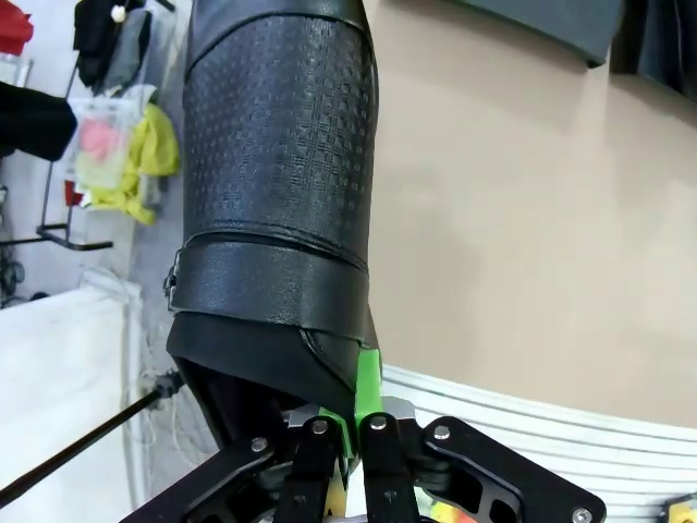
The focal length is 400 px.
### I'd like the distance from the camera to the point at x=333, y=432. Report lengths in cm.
Approximately 10.7 cm

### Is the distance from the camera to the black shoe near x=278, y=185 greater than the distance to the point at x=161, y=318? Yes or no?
No

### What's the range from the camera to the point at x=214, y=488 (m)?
Approximately 0.087 m

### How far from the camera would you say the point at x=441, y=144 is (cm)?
Approximately 35.7 cm

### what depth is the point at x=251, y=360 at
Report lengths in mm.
Approximately 107 mm

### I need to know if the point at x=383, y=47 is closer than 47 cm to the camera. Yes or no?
Yes

